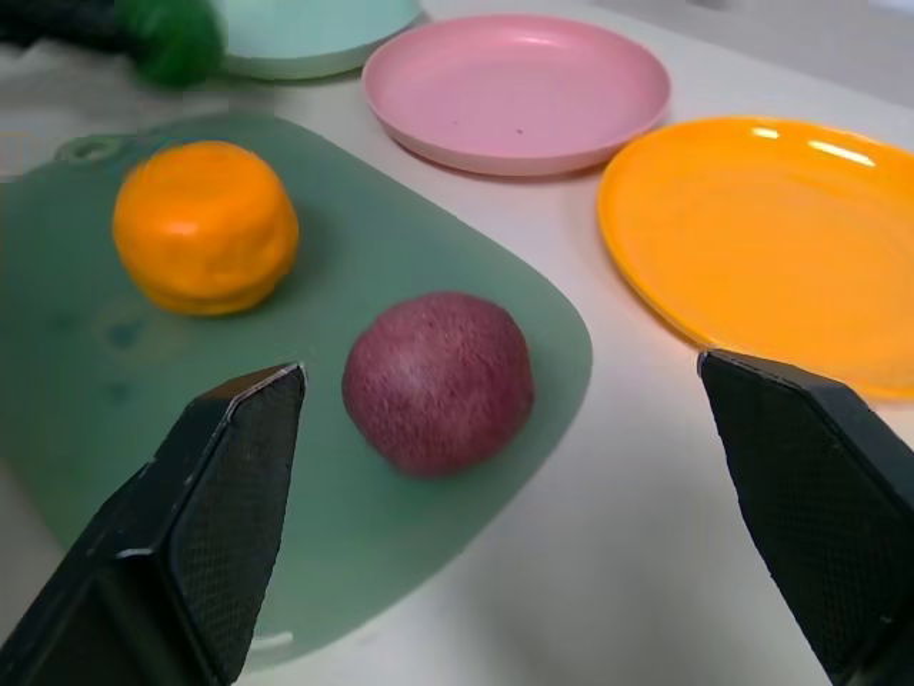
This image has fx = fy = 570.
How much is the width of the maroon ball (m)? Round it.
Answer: Somewhere near 0.06 m.
